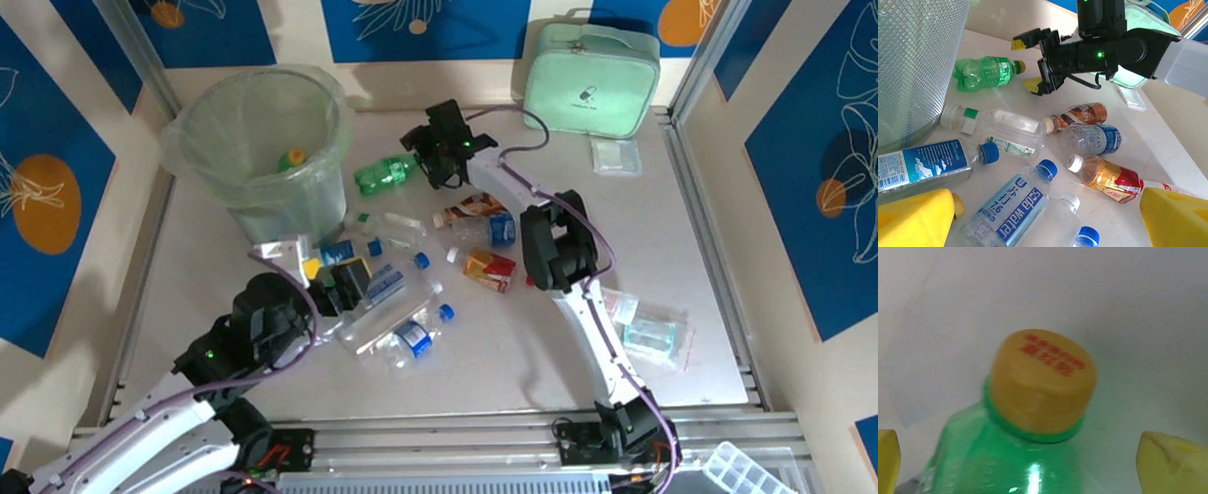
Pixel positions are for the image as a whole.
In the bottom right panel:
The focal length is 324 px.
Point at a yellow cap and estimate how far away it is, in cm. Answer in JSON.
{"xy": [1040, 382], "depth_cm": 8.3}
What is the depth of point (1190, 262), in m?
0.088
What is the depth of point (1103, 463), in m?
0.127
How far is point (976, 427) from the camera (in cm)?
10.3
